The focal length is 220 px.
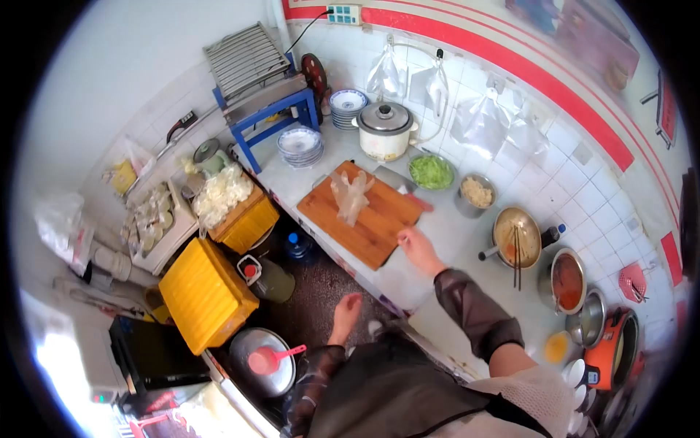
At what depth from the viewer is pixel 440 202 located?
826 mm

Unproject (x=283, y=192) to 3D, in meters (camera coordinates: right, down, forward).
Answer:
(-0.307, -0.133, 0.899)

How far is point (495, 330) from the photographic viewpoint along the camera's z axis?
1.108ft

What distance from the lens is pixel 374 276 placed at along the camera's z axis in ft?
2.402

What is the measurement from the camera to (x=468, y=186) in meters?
0.779

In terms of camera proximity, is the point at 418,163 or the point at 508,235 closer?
the point at 508,235

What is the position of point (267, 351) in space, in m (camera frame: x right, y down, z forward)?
(-0.450, 0.639, 0.935)

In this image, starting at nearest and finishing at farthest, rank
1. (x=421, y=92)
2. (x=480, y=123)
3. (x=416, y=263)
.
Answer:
1. (x=416, y=263)
2. (x=480, y=123)
3. (x=421, y=92)

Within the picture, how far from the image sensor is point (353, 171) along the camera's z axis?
2.902 feet

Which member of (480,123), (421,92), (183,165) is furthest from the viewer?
(183,165)

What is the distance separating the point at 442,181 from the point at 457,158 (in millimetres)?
126

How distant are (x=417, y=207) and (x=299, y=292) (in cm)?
102.4

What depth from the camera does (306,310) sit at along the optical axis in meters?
1.389

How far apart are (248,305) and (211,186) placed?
584 millimetres

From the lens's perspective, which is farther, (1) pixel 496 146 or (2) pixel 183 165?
(2) pixel 183 165

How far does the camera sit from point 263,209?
1.022 meters

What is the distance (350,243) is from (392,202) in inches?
8.86

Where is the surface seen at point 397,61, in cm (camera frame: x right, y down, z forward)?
(15.2, -60.6, 66.2)

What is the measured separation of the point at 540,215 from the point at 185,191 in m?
1.585

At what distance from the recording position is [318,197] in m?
0.829

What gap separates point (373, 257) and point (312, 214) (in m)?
0.265

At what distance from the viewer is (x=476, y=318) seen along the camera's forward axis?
386 mm

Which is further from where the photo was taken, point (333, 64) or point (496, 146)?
point (333, 64)
